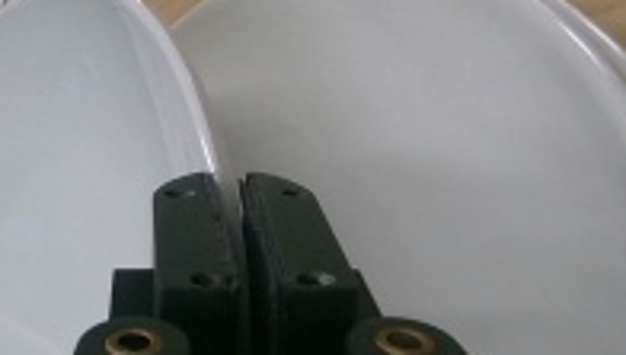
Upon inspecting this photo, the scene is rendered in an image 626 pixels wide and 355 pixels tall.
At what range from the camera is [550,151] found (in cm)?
12.7

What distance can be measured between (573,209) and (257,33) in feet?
0.32

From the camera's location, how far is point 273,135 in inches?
7.02

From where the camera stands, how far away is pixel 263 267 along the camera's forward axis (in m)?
0.08

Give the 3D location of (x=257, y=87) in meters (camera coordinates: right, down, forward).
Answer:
(-0.015, -0.024, 0.185)

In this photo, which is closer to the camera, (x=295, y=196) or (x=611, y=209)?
(x=295, y=196)

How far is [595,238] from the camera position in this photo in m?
0.12

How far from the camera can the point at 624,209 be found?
0.12 m

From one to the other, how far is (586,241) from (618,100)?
0.074ft

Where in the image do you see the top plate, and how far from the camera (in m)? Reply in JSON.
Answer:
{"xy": [20, 177], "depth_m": 0.199}

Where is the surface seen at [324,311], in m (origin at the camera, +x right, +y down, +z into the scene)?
(0.001, 0.014, 0.075)

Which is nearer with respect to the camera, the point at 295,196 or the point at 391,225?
the point at 295,196

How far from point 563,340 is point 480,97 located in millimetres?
47

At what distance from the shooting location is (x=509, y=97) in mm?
134

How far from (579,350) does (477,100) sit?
49mm

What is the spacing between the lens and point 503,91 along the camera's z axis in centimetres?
13.6

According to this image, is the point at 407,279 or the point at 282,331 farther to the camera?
the point at 407,279

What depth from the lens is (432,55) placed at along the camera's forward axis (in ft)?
0.48
